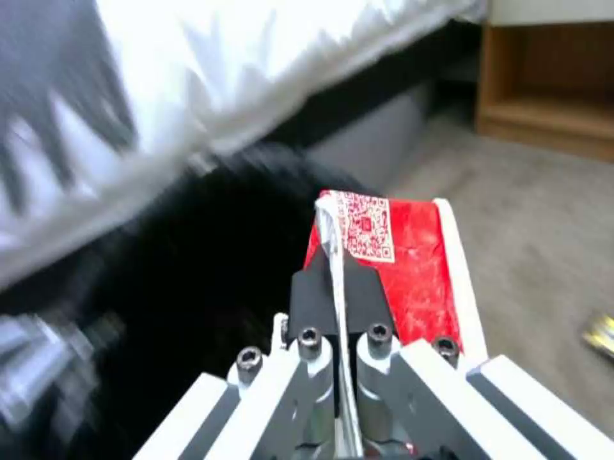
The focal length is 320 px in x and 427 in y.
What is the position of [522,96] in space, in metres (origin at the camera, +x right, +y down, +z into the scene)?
(0.742, -0.337, 1.083)

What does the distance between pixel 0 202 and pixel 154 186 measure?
178 mm

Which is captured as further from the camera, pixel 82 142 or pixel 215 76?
pixel 215 76

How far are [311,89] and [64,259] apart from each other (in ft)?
1.636

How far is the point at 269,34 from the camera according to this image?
541mm

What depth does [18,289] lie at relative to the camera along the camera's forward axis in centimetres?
46.2

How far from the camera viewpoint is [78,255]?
50.4 cm

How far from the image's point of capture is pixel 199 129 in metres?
0.518

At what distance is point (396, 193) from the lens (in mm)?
919

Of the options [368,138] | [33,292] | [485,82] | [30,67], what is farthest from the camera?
[485,82]

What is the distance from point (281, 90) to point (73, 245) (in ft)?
1.290

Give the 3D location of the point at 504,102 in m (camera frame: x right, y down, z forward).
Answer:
(0.677, -0.320, 1.076)

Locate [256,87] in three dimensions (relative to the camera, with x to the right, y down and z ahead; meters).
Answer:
(-0.088, -0.182, 0.552)

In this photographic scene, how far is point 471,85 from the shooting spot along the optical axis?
1.342m

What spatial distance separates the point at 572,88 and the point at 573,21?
1.053ft

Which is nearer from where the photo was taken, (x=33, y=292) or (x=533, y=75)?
(x=33, y=292)

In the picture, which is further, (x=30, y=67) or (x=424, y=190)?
(x=424, y=190)

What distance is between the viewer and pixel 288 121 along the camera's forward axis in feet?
2.227

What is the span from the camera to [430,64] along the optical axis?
0.984 meters

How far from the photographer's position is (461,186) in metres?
0.885

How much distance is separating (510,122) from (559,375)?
2.392ft

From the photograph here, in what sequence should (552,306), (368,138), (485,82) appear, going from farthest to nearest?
(485,82) → (368,138) → (552,306)

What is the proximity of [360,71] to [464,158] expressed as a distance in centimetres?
43.3
